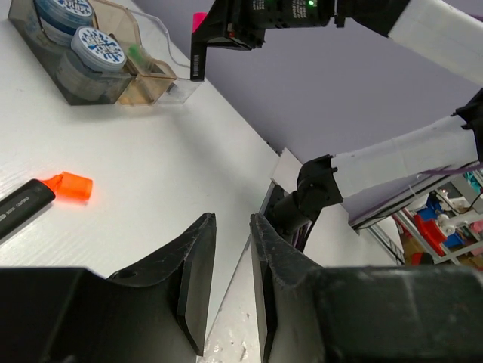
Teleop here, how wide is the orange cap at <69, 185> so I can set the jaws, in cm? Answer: 2.5 centimeters
